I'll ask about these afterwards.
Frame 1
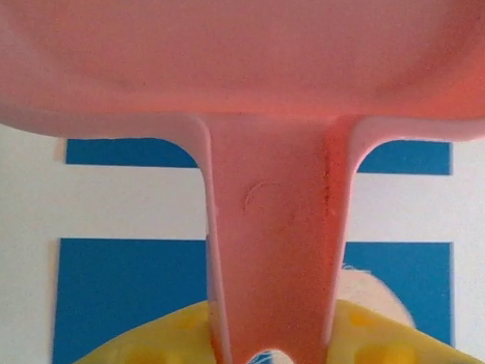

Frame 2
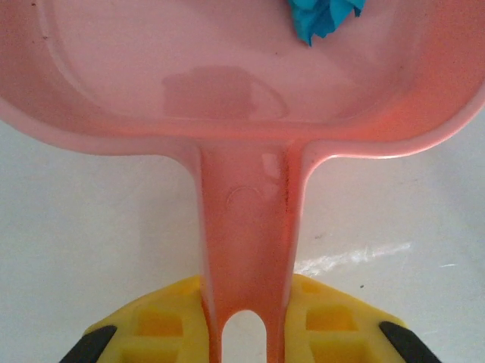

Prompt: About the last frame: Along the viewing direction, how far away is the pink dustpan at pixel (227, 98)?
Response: 9.7 centimeters

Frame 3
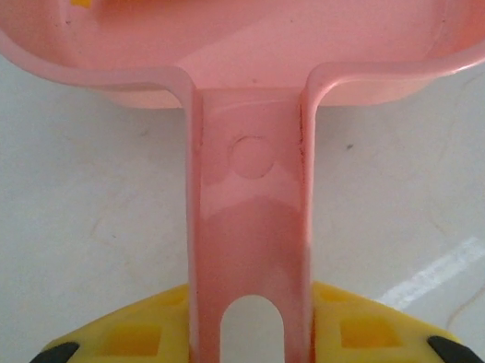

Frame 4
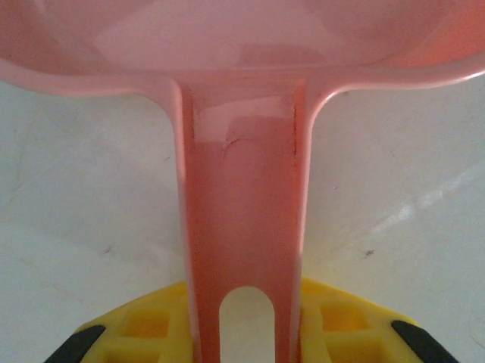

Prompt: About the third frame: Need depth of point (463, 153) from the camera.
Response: 15.2 centimeters

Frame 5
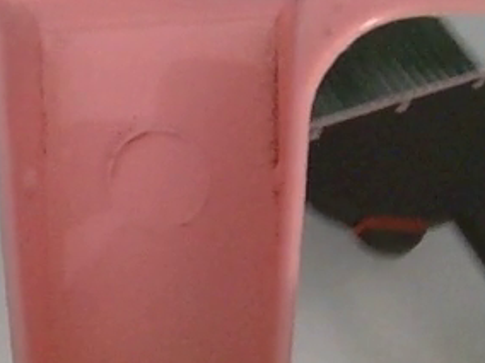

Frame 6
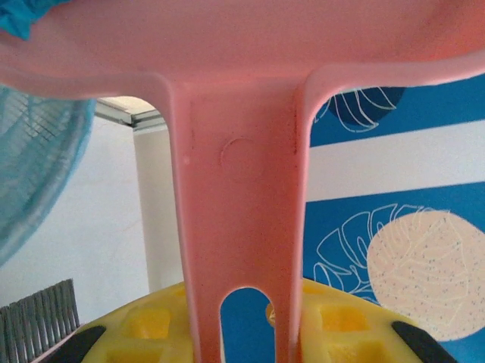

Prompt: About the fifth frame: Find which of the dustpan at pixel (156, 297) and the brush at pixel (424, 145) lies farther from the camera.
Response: the brush

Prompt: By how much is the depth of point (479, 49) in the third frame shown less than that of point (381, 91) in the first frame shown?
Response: 3.1 centimeters

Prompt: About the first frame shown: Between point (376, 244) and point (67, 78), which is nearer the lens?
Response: point (67, 78)

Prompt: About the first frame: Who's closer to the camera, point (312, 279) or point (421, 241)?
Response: point (312, 279)

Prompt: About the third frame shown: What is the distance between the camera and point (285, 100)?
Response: 7.4 centimeters

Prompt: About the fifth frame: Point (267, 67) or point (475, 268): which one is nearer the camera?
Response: point (267, 67)

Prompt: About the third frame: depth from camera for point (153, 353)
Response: 7.2 centimeters

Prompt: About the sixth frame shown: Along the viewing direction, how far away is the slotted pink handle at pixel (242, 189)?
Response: 6.4 centimeters

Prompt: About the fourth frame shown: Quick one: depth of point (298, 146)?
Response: 6.2 centimeters

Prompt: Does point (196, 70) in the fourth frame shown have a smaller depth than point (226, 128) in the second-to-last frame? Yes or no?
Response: no

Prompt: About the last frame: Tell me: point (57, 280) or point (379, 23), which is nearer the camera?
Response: point (379, 23)

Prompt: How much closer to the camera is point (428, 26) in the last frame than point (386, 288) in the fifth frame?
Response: 33.9 centimeters

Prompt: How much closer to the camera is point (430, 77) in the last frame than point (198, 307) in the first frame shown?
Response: 3.5 centimeters

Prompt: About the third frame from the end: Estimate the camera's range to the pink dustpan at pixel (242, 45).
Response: 8.6 centimeters

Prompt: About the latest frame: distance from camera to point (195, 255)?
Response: 6.6 centimeters

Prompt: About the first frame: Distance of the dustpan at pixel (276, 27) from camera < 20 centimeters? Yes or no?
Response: yes

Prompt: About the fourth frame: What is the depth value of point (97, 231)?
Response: 9.7 centimeters

